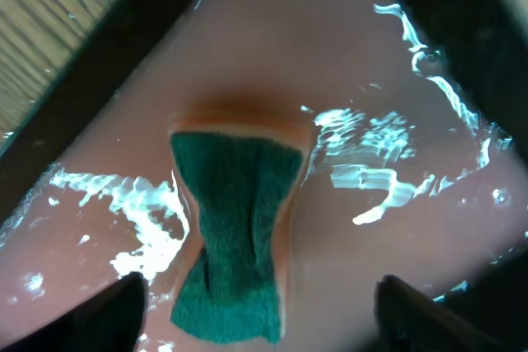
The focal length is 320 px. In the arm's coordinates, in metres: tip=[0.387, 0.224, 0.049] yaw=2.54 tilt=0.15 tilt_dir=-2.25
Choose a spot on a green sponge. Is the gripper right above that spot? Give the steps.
Green sponge: pixel (238, 170)
Going straight down, the gripper lands at: (259, 253)
Gap right in the image ≈ -0.007 m
Gap up in the image ≈ 0.031 m
Image right, in the arm's axes = (cos(yaw), sin(yaw)) = (cos(2.54), sin(2.54)) = (-0.824, 0.566)
Image up, in the arm's axes = (-sin(yaw), cos(yaw)) = (-0.566, -0.824)
Move = gap right * image right + gap up * image up = -0.007 * (-0.824, 0.566) + 0.031 * (-0.566, -0.824) = (-0.012, -0.030) m
Target = tip + move = (0.387, 0.224) + (-0.012, -0.030) = (0.375, 0.194) m
Distance to move = sqrt((-0.012)^2 + (-0.030)^2) = 0.032 m
Lined up (within 0.02 m)? 0.032 >= 0.02, so no
